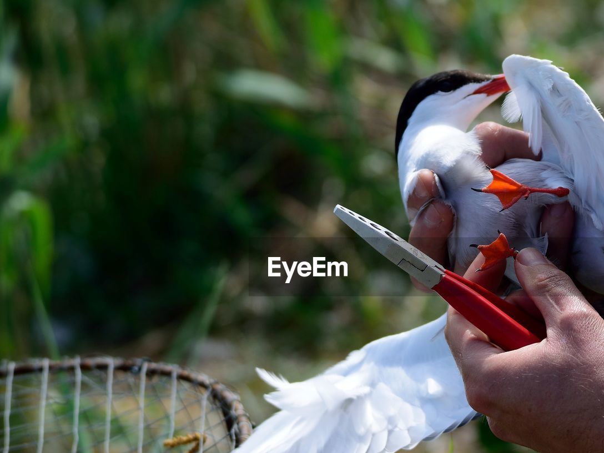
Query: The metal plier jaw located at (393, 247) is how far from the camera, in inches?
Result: 24.9
